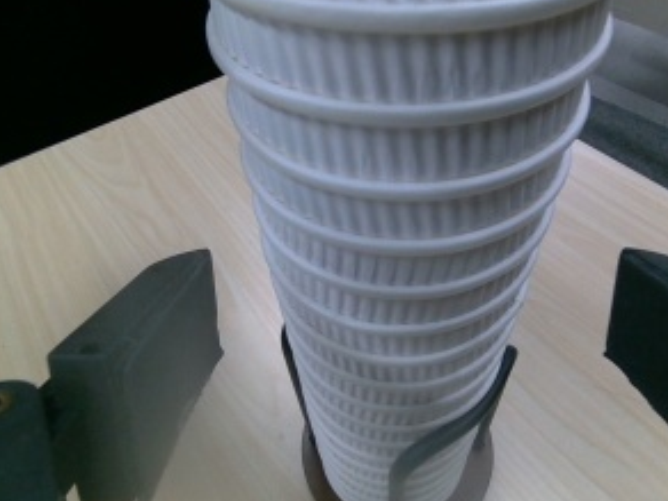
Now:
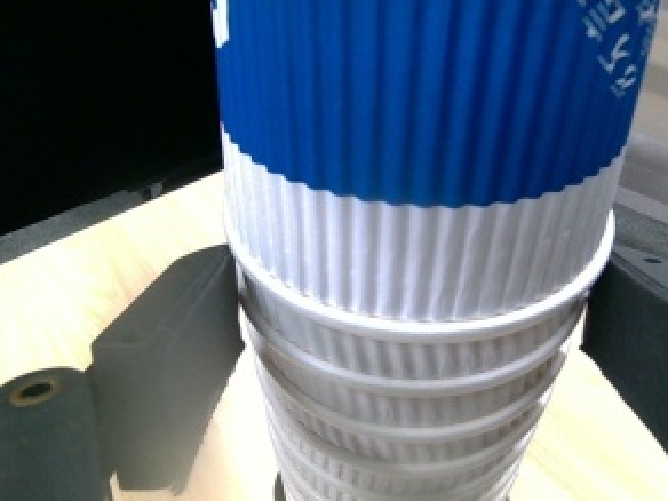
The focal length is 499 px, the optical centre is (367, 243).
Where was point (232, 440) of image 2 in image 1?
[249, 316]
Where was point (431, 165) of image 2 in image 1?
moved
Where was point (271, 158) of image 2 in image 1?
moved
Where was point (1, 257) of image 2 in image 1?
hidden
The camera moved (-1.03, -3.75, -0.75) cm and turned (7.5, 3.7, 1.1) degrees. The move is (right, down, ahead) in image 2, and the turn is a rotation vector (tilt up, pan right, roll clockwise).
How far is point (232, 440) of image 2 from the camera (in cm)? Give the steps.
In image 1: (249, 316)
Lens distortion: small
With the camera's turn undone = (249, 316) rotated by (-7.5, -3.7, -1.1) degrees = (213, 389)
Parallax in y = 389 − 440 = -51 px
Pixels from centre = 389 − 243 = 146 px
Depth = (focal length × move down − pixels from centre × move ahead) ÷ parallax = (499 × (-3.75) − 146 × (-0.75)) ÷ (-51) = (-1871.25 − (-109.5)) ÷ (-51) = -1761.75 ÷ (-51) = 34.5 cm
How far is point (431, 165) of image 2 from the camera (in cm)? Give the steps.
In image 1: it moved, so can't triangulate
Depth by eye ≈ 5.3 cm
